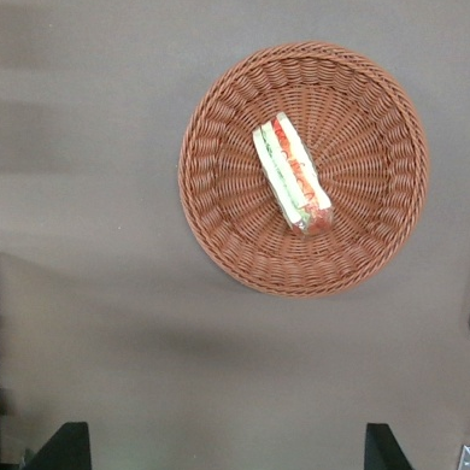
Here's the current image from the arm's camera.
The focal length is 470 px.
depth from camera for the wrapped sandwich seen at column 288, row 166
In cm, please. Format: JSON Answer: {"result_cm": 51.6}
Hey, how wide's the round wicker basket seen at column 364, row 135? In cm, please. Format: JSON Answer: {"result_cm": 29.1}
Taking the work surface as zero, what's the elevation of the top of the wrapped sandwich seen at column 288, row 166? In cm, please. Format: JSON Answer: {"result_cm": 12.8}
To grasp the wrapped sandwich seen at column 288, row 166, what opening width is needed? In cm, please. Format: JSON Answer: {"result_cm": 5.0}
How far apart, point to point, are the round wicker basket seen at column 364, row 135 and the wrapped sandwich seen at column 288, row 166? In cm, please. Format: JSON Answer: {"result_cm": 12.8}
